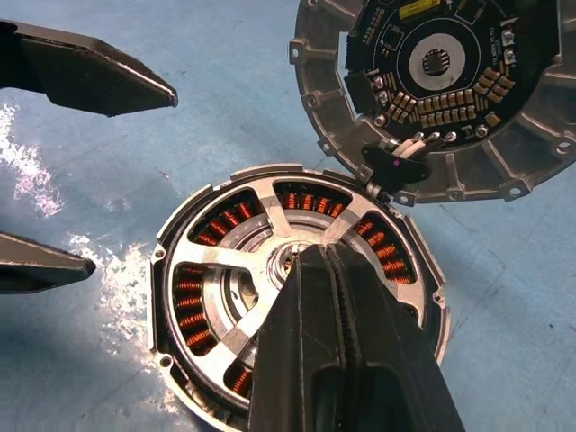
**Question:** I want to know how far pixel [227, 208] is from the camera.
**Answer:** Roughly 12.6 cm.

**Question:** Pick the farther one: pixel [346, 256] or pixel [364, 226].
**Answer:** Pixel [364, 226] sits farther back.

**Question:** Pixel [516, 173] is how far from the camera?
**Answer:** Its depth is about 10.5 cm.

**Question:** Checking: how far is pixel [367, 42] from my camera right now?
**Answer:** Looks like 11.1 cm.

**Question:** how far between pixel [176, 288] and pixel [364, 226]
**Answer:** The distance is about 6.5 cm.

**Question:** What distance is pixel [176, 288] from the camera at?
**Answer:** About 11.1 cm from the camera.

